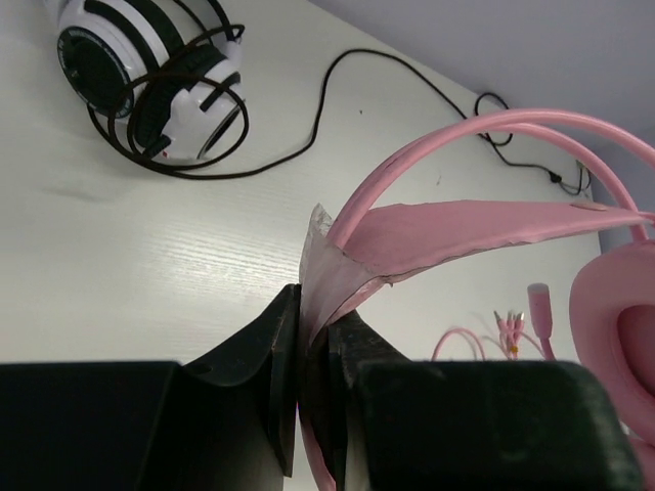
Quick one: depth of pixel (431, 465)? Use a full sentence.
Seen from the camera, pixel (431, 465) lies at a depth of 29 millimetres.
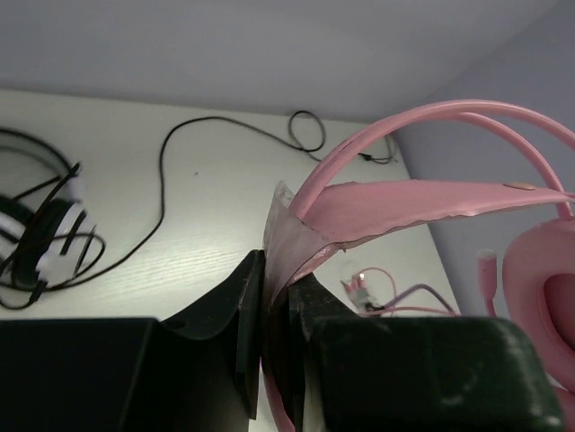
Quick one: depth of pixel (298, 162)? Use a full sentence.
Seen from the camera, pixel (298, 162) lies at a depth of 726 millimetres.
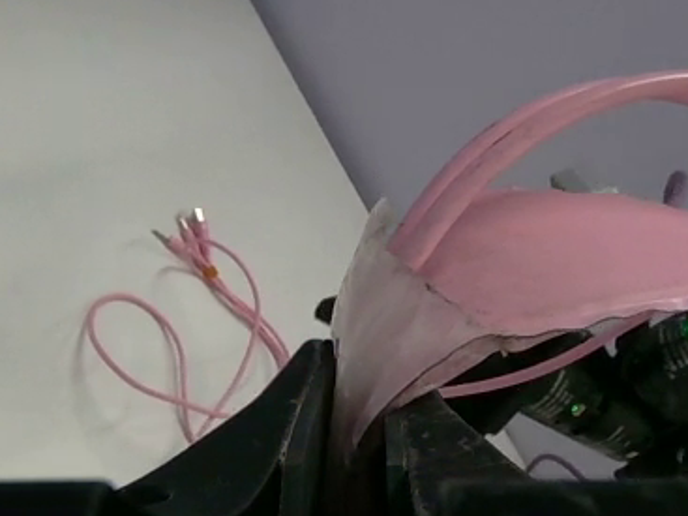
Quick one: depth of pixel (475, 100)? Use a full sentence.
Seen from the camera, pixel (475, 100) lies at a depth of 834 millimetres.
